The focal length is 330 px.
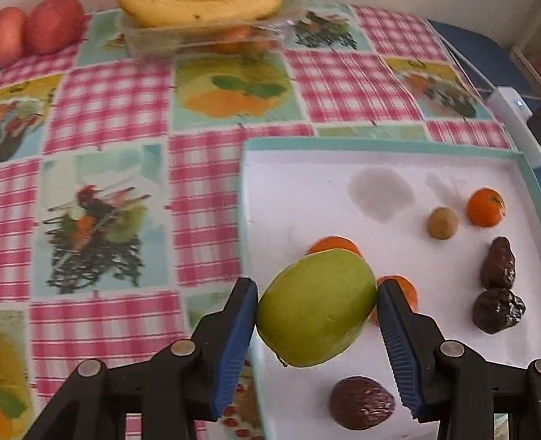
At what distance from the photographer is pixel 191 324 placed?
20.4cm

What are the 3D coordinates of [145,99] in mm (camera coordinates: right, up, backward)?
(-118, 107, -271)

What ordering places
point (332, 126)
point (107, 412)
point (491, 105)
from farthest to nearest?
point (491, 105) → point (332, 126) → point (107, 412)

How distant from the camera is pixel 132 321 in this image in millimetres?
199

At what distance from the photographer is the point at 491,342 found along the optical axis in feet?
0.688

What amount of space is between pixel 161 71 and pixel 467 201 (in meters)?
0.327

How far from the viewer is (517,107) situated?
1.029 ft

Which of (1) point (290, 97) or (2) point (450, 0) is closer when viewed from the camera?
(1) point (290, 97)

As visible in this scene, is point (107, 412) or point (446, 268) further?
point (446, 268)

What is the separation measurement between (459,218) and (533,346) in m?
0.146

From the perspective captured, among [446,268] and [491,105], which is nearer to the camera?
[446,268]

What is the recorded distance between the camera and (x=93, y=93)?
0.886ft

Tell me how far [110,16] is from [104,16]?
0.036ft

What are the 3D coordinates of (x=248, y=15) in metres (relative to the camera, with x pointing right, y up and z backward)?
(-0.027, 0.194, -0.268)

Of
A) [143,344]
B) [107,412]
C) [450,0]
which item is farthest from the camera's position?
[450,0]

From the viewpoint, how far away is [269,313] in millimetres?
111

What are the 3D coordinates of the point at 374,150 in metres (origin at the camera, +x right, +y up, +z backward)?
(0.085, 0.057, -0.254)

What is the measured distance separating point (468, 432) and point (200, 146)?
253 mm

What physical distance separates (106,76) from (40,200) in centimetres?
14.4

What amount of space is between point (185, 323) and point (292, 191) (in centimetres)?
12.4

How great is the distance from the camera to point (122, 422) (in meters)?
0.070

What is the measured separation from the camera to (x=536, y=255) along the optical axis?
24.8cm

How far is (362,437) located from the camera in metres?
0.178
